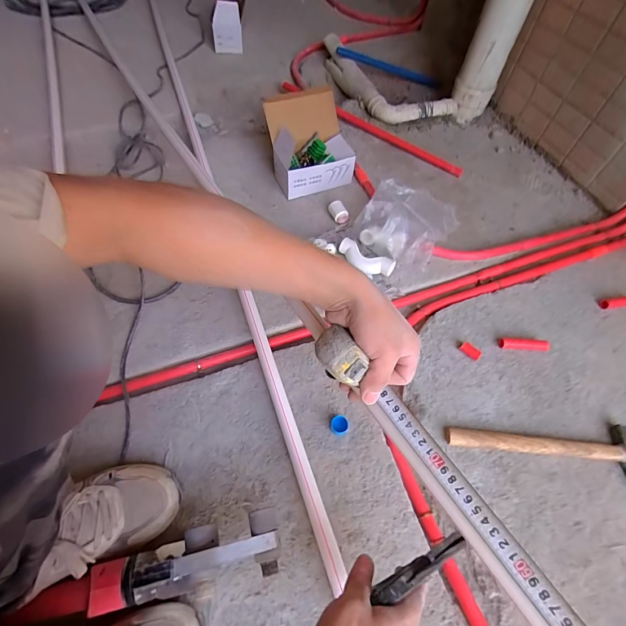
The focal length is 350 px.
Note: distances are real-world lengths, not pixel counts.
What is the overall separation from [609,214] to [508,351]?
511mm

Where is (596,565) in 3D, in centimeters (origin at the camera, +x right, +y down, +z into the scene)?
(40.2, 35.8, 49.6)

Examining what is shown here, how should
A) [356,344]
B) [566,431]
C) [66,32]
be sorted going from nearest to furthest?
[356,344]
[566,431]
[66,32]

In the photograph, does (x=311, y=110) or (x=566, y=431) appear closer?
(x=566, y=431)

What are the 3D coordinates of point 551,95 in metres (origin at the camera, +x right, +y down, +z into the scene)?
(0.632, -0.576, 0.926)

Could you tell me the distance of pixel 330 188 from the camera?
90.4cm

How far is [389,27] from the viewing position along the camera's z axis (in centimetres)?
110.1

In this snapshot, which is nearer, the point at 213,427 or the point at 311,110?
the point at 213,427

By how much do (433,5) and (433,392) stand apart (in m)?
1.42

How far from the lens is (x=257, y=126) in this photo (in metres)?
1.02

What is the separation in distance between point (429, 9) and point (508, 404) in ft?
4.72

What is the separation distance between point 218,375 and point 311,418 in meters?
0.18

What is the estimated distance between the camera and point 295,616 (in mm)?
457

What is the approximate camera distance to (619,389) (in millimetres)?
637

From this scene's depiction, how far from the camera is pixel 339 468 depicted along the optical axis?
0.55 metres

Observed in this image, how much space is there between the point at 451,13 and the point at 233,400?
1.42m

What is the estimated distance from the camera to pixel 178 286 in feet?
2.32

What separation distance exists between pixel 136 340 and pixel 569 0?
1226 millimetres

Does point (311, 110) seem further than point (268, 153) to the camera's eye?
No

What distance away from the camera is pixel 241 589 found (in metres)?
0.47

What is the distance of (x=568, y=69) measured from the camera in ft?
2.85

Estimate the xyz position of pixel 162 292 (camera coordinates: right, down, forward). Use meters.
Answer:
(-0.302, -0.040, 0.701)

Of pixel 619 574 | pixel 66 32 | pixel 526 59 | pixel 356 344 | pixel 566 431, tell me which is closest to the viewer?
pixel 356 344
